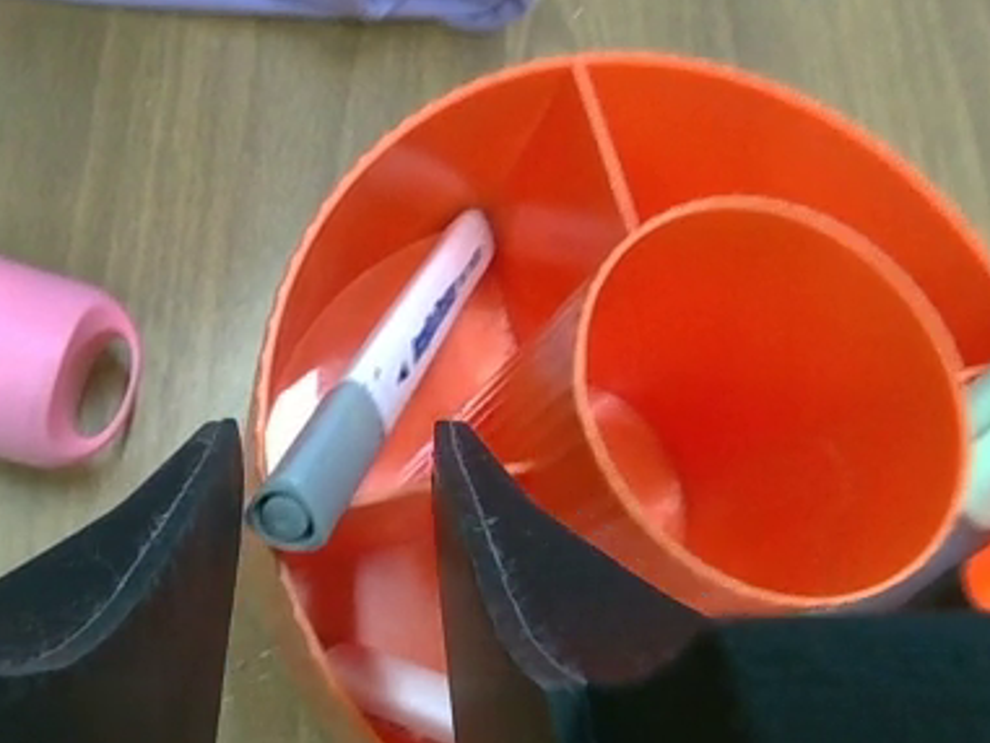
Input: Where is the white highlighter near <297, 507> left-right relative to the gripper fingers, and how far?
Output: Roughly 0.2 inches left.
